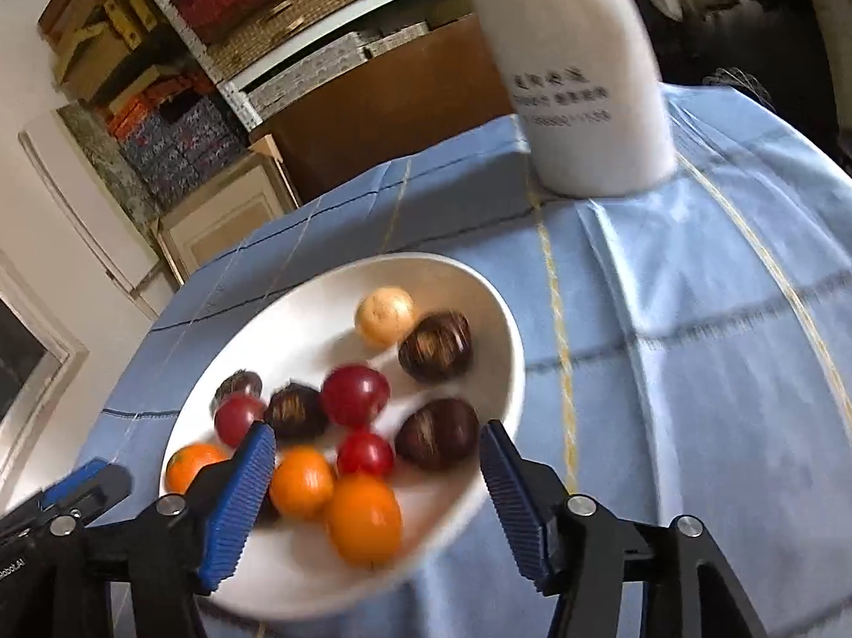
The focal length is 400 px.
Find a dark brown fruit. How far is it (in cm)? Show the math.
Location: (435, 434)
Edges: (436, 399), (436, 472)
Apparent size = 472 - 399 = 73 px
Physical size ~ 3.5 cm
Depth = focal length * physical size / apparent size = 400 * 3.5 / 73 = 19.2 cm
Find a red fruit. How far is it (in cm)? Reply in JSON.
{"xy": [355, 395], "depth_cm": 21.4}
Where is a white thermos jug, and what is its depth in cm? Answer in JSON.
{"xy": [569, 67], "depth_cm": 21.4}
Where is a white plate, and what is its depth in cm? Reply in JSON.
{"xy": [311, 325], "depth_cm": 32.5}
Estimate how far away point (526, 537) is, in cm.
7.5
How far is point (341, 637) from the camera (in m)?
0.15
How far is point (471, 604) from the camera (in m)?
0.14
